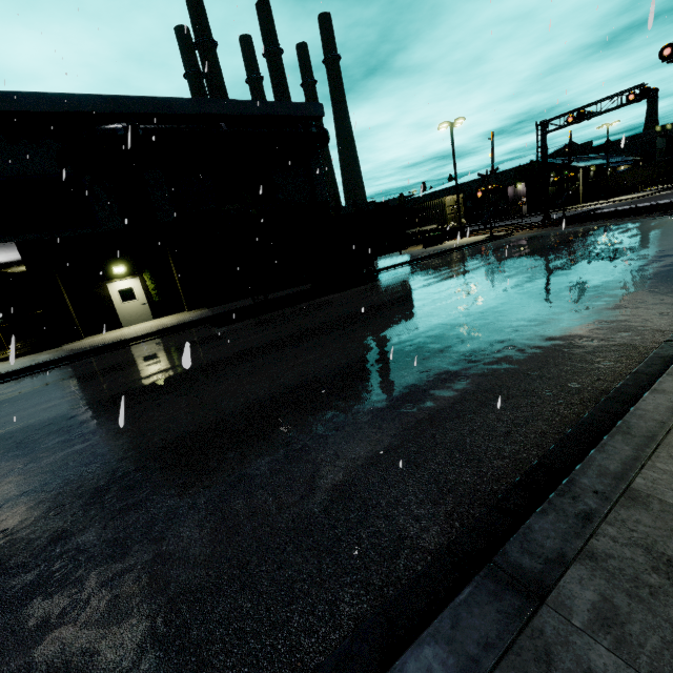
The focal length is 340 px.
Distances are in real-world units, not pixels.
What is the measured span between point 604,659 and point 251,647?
79.5 inches

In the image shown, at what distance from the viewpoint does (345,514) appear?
3.16 m

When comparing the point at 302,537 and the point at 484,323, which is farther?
the point at 484,323

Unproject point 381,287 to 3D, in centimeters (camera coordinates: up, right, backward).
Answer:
(225, 206, -1551)

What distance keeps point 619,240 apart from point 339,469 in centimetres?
1774

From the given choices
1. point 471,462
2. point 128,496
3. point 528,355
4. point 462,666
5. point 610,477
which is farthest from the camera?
point 528,355

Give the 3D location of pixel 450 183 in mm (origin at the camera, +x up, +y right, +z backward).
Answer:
(32737, 24413, -72000)

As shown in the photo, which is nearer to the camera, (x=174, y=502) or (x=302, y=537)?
(x=302, y=537)

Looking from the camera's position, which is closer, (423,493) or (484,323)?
(423,493)

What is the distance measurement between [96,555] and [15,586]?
68 centimetres

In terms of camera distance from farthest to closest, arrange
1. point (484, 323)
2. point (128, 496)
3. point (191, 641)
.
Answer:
point (484, 323), point (128, 496), point (191, 641)

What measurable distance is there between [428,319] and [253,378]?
4741 millimetres

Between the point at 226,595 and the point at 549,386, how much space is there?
4447mm

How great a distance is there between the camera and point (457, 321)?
8234 millimetres

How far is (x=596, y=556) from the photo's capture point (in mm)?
2098

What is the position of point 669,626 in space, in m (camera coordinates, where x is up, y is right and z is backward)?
(-1.47, 1.69, -1.71)

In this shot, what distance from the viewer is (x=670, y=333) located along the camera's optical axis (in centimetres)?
536

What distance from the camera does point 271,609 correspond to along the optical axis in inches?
96.5

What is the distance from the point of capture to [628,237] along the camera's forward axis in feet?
50.2

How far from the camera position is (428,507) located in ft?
10.0

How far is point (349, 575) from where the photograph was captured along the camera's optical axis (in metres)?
2.58

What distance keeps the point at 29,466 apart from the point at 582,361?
28.8 feet

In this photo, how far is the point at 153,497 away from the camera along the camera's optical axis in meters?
3.97
